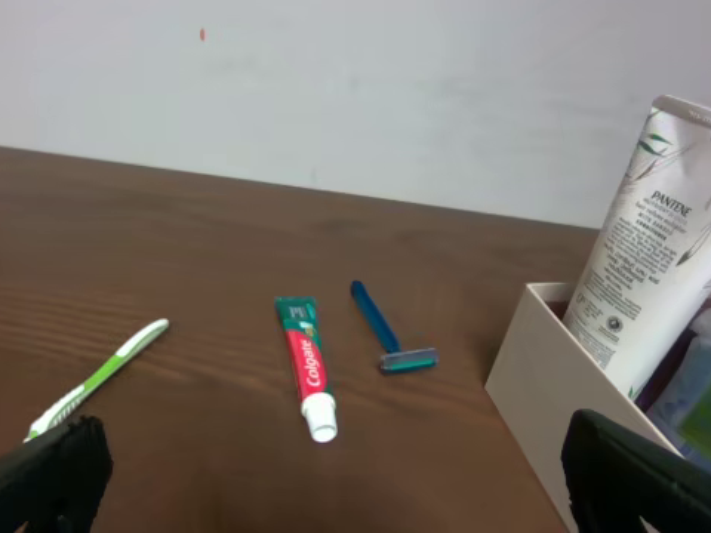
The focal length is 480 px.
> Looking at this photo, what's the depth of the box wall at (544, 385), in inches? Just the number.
11.5
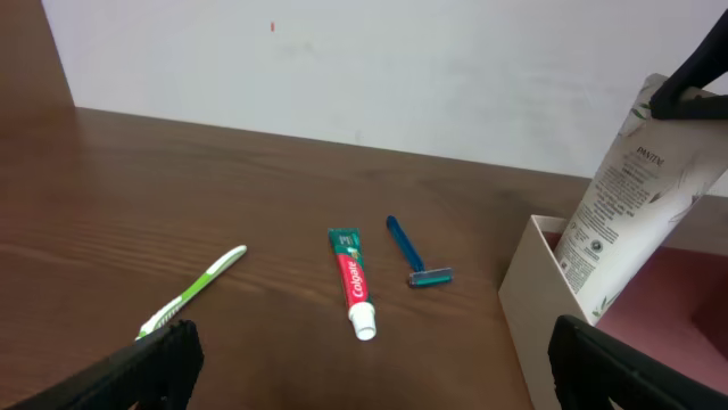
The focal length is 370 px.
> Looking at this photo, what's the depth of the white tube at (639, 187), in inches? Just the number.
8.7
